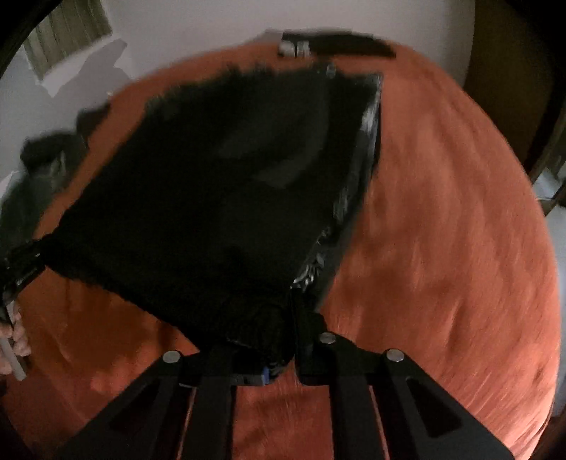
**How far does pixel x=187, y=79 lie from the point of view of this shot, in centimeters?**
That's 52.8cm.

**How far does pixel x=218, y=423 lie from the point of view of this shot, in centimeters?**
That's 4.1cm.

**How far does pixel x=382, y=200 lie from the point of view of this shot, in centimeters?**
That's 19.8cm.

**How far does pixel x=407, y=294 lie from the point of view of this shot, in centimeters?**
That's 15.4cm.

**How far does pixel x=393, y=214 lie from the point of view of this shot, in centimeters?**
That's 18.9cm.

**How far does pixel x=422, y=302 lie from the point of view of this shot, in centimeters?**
That's 14.8cm.

